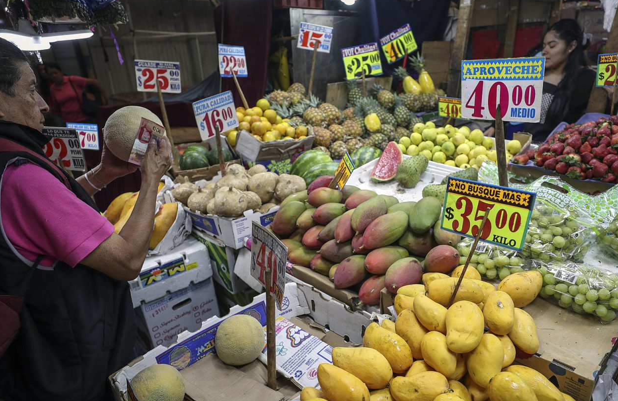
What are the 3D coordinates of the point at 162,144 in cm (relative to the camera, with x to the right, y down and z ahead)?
(-62, -24, 151)

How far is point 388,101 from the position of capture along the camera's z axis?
5.14 meters

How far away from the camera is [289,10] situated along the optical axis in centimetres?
566

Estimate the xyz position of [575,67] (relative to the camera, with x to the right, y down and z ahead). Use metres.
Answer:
(3.25, -1.64, 4.73)

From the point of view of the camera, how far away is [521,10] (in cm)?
615

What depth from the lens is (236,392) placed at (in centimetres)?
149

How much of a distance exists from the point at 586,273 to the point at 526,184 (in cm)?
108

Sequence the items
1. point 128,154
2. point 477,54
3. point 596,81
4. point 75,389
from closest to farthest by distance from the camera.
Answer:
point 75,389
point 128,154
point 596,81
point 477,54

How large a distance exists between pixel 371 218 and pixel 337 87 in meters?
3.80

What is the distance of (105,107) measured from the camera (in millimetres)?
4937

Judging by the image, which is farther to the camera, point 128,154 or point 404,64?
point 404,64

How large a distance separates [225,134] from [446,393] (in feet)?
12.4

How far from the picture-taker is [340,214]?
2.32 metres

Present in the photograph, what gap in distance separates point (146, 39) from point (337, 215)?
7.46 meters

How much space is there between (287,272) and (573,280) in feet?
4.59

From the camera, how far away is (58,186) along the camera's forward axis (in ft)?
3.68

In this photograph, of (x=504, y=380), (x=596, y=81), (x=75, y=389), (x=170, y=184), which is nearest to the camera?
(x=504, y=380)

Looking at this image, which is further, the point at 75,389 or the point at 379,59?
the point at 379,59

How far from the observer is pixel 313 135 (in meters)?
4.09

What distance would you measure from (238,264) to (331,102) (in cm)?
356

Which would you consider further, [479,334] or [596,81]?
[596,81]

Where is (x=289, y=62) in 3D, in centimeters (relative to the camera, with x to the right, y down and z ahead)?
(-34, -230, 607)

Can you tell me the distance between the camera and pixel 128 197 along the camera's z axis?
8.54 feet
